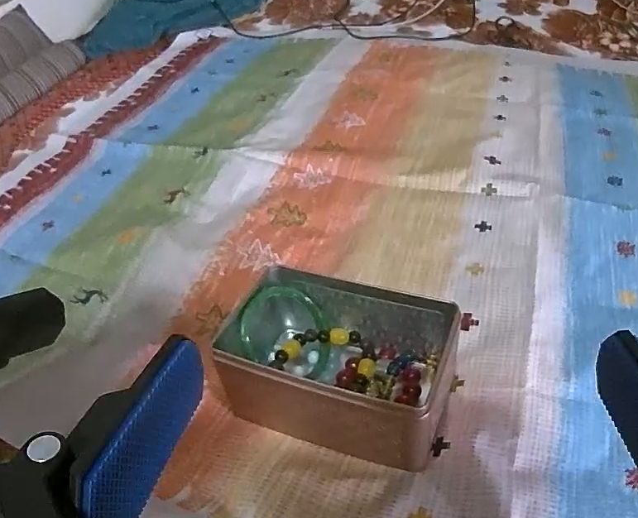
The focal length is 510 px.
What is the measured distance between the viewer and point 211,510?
10.59 inches

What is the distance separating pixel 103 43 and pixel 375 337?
913 mm

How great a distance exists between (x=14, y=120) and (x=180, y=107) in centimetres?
33.6

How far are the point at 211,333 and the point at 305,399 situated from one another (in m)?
0.133

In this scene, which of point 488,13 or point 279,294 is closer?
point 279,294

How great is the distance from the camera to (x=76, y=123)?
28.59 inches

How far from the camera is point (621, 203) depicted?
465mm

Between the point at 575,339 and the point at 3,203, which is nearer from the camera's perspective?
the point at 575,339

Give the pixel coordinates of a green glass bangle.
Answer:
(282, 323)

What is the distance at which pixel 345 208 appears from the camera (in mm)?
513

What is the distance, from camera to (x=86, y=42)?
946mm

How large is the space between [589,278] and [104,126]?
0.679 metres

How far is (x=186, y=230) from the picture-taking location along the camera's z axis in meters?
0.500

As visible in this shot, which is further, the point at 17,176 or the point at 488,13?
the point at 488,13

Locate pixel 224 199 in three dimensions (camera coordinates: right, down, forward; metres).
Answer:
(-0.102, -0.062, 0.538)

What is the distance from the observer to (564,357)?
0.344m

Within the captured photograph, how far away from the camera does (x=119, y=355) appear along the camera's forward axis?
0.386 metres

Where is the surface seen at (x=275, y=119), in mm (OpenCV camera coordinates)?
(-60, -182, 657)
